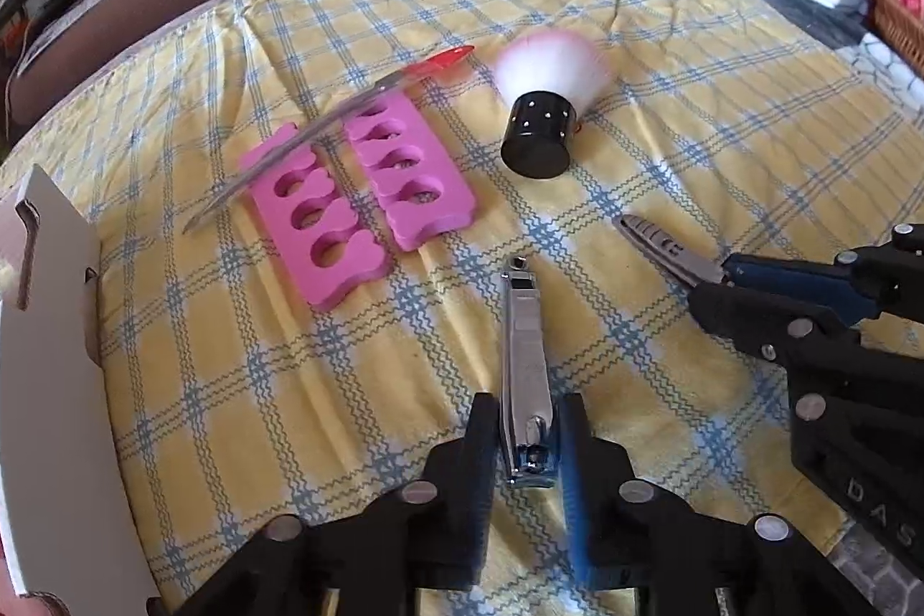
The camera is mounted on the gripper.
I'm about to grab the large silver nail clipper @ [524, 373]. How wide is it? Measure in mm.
13 millimetres
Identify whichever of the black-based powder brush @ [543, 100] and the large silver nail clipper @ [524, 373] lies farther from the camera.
The black-based powder brush
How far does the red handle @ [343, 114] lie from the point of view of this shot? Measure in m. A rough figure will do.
0.17 metres
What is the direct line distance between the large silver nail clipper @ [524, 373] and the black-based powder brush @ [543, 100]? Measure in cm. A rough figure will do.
10 centimetres
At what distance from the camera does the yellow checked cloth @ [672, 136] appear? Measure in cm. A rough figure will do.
19 centimetres
